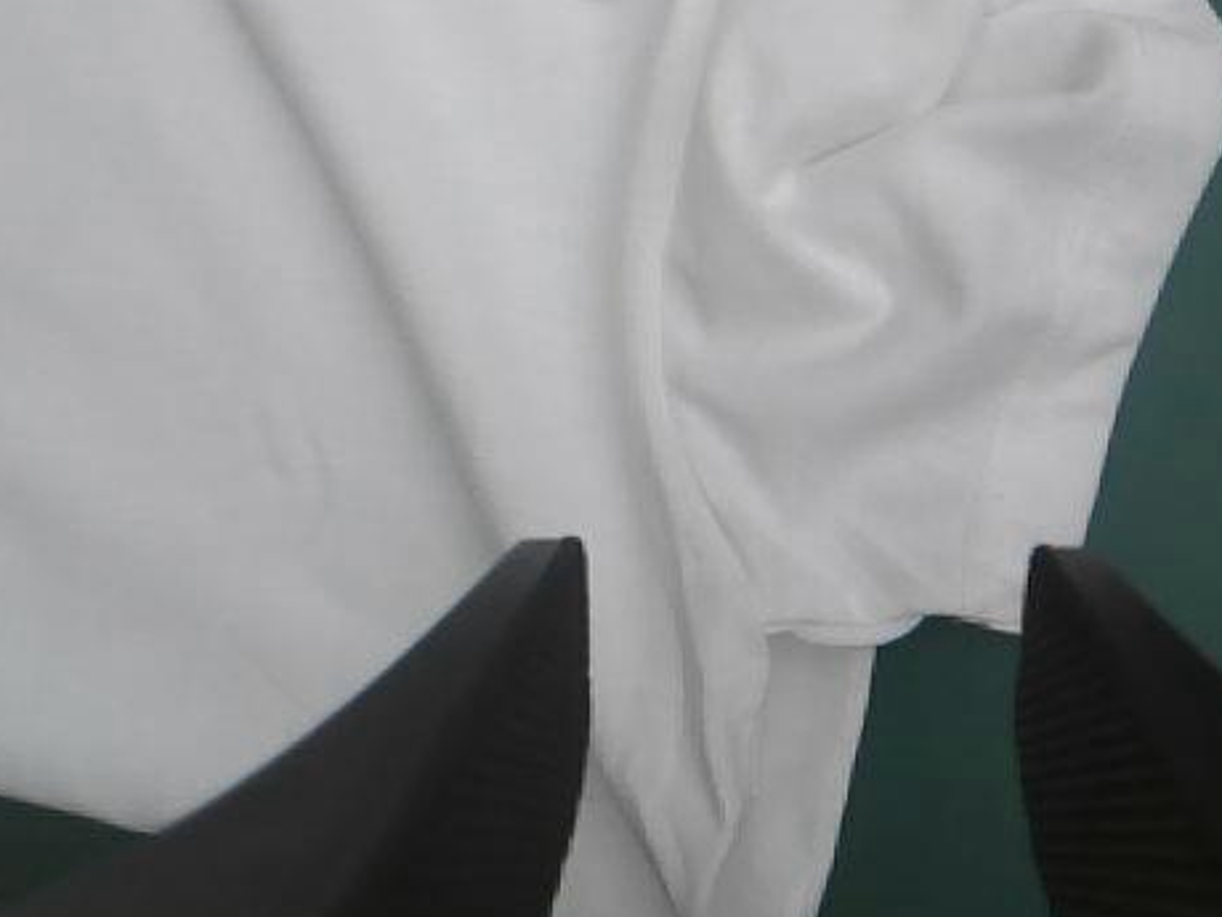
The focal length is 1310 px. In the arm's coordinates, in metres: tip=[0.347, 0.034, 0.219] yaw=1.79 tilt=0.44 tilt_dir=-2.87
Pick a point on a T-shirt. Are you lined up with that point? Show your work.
T-shirt: at (1005, 245)
Where the gripper would land: (809, 510)
Error right in the image ~ 0.038 m
Error up in the image ~ 0.053 m
Image right, in the arm's axes = (cos(yaw), sin(yaw)) = (cos(1.79), sin(1.79)) = (-0.217, 0.976)
Image up, in the arm's axes = (-sin(yaw), cos(yaw)) = (-0.976, -0.217)
Move = error right * image right + error up * image up = 0.038 * (-0.217, 0.976) + 0.053 * (-0.976, -0.217) = (-0.060, 0.026) m
New position = tip + move = (0.347, 0.034) + (-0.060, 0.026) = (0.287, 0.060) m
Distance to move = sqrt((-0.060)**2 + 0.026**2) = 0.065 m
Lined up (within 0.02 m)? 0.065 >= 0.02, so no
